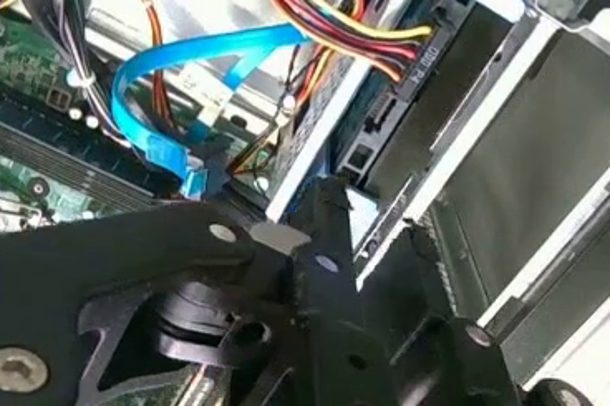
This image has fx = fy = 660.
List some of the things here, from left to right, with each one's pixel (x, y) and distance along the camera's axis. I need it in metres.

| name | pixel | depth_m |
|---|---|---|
| blue flat cable | [163, 151] | 0.182 |
| blue flat cable | [246, 65] | 0.286 |

